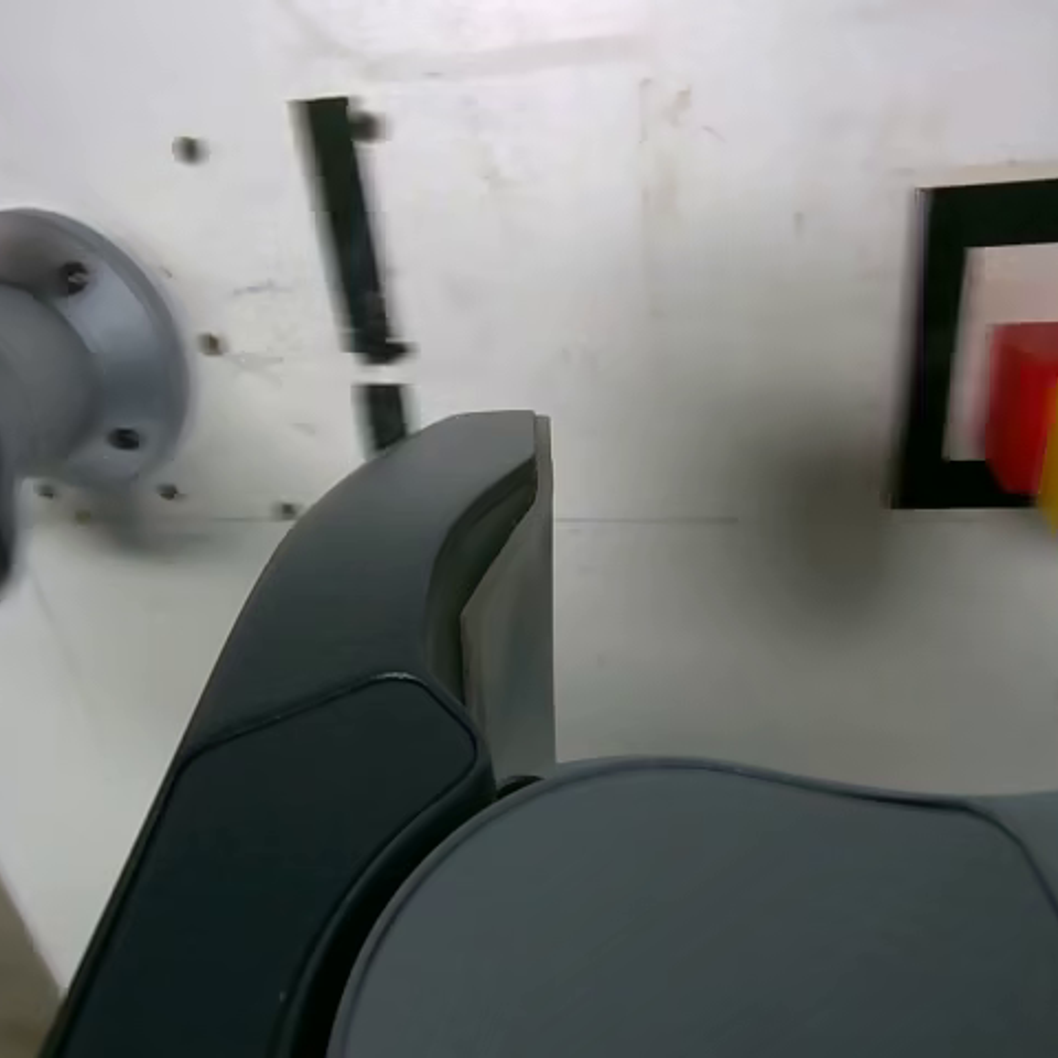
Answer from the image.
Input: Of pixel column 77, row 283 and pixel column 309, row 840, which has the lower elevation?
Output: Pixel column 77, row 283
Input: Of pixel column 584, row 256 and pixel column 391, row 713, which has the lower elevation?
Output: Pixel column 584, row 256
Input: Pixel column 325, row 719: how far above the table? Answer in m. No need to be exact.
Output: Roughly 0.23 m
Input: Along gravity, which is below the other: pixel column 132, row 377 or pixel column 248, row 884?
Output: Pixel column 132, row 377
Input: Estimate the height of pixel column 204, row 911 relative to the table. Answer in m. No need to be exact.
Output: Roughly 0.24 m
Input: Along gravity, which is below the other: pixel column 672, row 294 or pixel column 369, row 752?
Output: Pixel column 672, row 294
